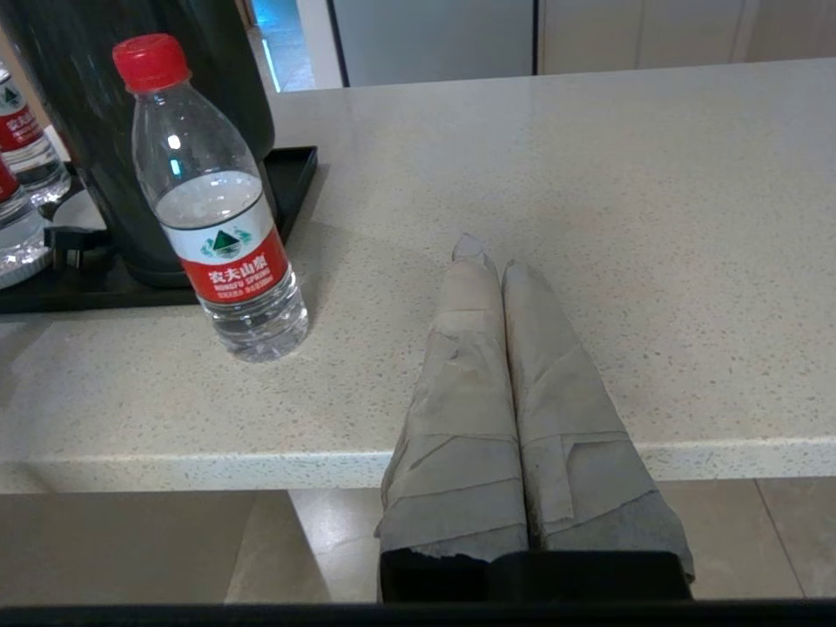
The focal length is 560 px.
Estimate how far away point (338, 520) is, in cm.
117.6
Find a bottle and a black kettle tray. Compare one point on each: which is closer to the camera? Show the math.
Bottle: pixel (191, 155), depth ≈ 29.1 cm
Black kettle tray: pixel (67, 290), depth ≈ 46.5 cm
Depths: 29.1 < 46.5
Closer: bottle
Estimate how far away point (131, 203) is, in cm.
40.8
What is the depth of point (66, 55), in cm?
33.7
